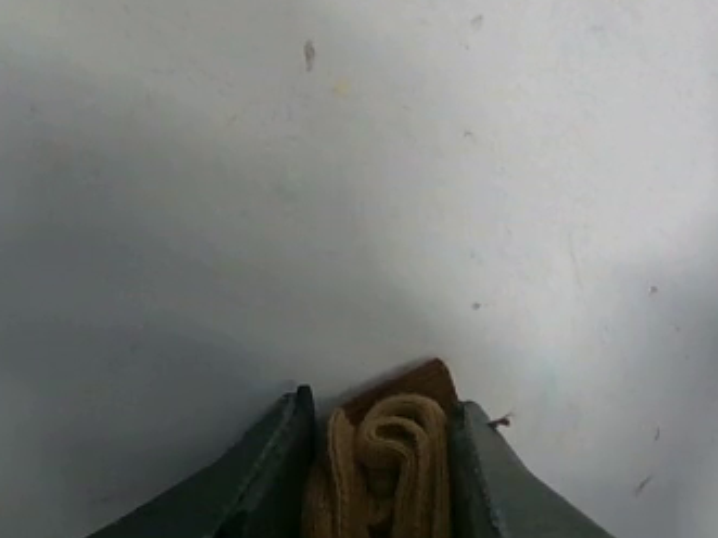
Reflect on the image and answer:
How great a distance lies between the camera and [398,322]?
16.0 centimetres

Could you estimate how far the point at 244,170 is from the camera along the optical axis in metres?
0.14

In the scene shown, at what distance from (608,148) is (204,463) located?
104mm

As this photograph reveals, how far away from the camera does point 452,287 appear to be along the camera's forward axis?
0.17 meters

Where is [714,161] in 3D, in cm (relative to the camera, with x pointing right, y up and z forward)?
(8.5, 2.6, 19.9)

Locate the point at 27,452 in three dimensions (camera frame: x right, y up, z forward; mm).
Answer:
(-49, -27, 128)

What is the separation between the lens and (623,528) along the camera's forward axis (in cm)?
22.0

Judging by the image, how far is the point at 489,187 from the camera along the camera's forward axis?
0.537 feet

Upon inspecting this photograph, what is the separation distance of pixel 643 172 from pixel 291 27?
9.2 centimetres

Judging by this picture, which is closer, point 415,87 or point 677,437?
point 415,87

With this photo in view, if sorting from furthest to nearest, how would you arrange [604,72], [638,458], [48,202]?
[638,458]
[604,72]
[48,202]

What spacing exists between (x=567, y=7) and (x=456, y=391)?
0.08m

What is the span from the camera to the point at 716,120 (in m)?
0.20

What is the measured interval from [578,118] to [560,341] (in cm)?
4.9

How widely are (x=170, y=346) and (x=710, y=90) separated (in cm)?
13.4

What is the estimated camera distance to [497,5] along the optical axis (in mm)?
153

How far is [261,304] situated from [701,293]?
0.407ft

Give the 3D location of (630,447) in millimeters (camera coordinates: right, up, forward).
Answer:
(70, -46, 212)

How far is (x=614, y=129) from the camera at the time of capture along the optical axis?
0.583ft

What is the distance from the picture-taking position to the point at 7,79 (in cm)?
11.4

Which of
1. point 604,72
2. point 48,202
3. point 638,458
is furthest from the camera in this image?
point 638,458

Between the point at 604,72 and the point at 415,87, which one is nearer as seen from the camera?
the point at 415,87
